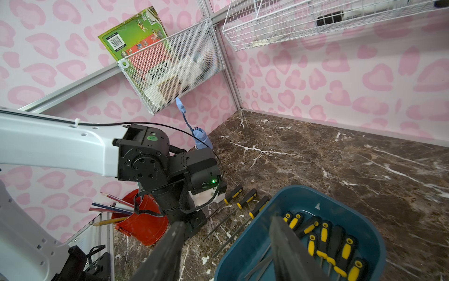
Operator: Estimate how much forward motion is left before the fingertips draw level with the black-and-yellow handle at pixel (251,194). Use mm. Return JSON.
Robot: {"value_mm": 246}
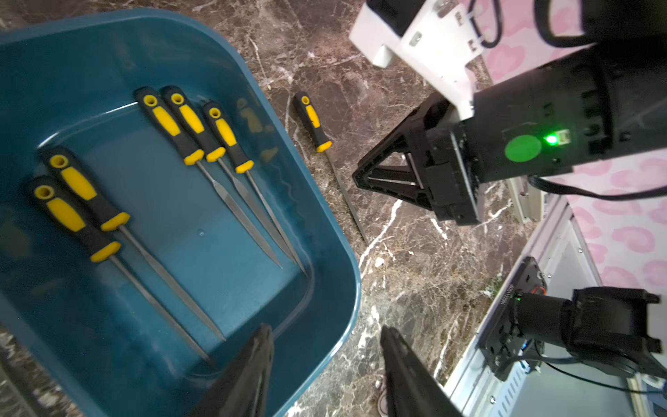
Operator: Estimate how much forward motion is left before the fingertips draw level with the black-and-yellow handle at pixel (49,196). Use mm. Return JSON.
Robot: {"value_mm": 74}
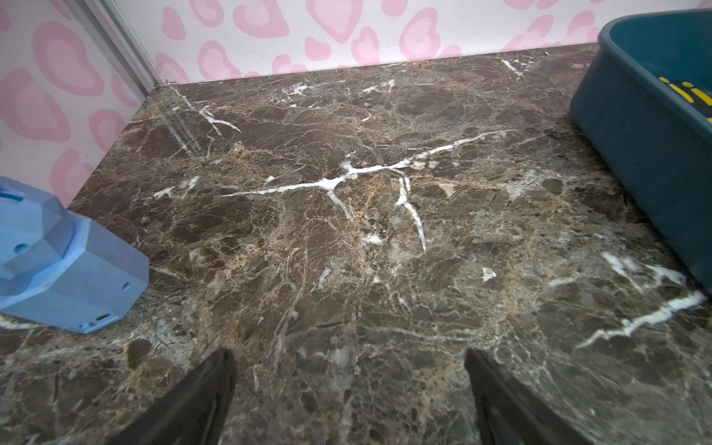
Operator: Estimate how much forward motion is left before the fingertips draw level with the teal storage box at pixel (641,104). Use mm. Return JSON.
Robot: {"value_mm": 130}
